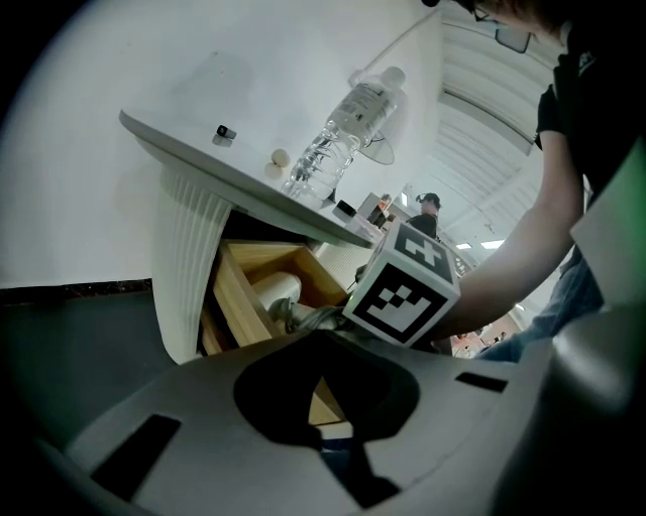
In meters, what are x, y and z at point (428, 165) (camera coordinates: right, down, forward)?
(2.245, -1.920, 2.486)

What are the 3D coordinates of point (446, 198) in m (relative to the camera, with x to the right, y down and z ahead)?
(3.053, -1.450, 2.922)

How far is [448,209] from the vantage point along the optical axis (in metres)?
3.25

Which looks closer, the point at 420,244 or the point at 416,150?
the point at 420,244

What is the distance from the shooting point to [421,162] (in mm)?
1932

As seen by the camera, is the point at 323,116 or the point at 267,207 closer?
the point at 267,207

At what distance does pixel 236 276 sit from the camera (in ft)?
0.60

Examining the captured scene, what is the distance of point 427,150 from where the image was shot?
1773mm

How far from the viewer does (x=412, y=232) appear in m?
0.12

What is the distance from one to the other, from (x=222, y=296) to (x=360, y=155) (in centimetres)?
116.9

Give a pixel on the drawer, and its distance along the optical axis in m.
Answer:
(237, 303), 0.183 m

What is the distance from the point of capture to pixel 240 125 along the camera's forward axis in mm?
397

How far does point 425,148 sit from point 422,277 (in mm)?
2666

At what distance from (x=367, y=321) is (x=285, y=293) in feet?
0.50

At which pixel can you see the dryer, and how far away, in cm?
(275, 293), 21.6 cm

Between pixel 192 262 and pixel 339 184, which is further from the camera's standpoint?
pixel 339 184

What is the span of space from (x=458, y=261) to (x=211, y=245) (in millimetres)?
5445

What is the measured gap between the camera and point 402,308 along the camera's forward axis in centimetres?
9.7

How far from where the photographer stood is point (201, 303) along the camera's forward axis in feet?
0.72
